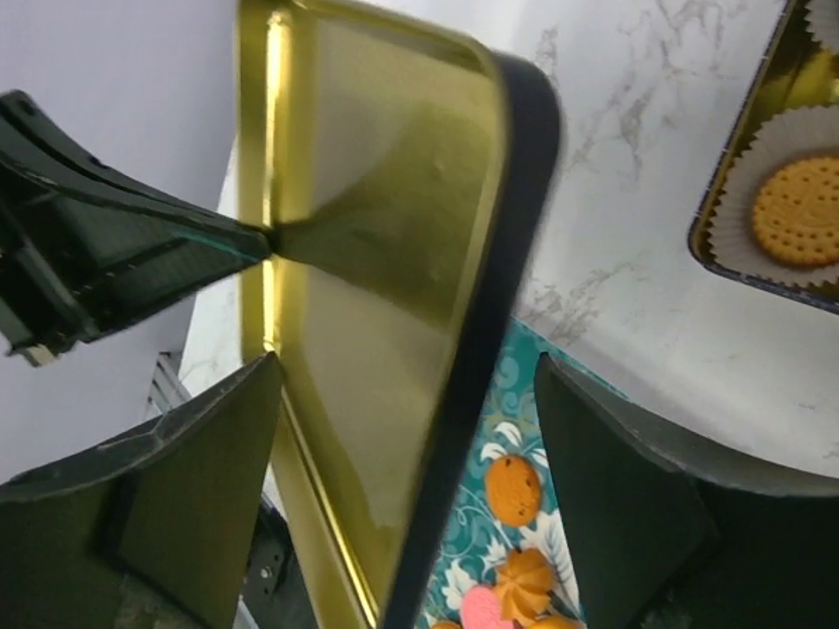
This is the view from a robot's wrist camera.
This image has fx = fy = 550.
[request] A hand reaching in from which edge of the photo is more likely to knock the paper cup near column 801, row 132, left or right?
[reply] right
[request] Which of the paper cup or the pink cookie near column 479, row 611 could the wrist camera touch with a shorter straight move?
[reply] the paper cup
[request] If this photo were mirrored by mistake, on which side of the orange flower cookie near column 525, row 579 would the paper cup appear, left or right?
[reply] left
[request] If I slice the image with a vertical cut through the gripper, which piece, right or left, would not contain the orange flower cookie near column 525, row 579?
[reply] left
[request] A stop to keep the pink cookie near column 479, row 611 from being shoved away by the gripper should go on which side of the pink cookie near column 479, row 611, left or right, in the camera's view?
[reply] right
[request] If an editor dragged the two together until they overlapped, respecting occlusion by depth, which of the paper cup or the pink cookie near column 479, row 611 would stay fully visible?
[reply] the paper cup
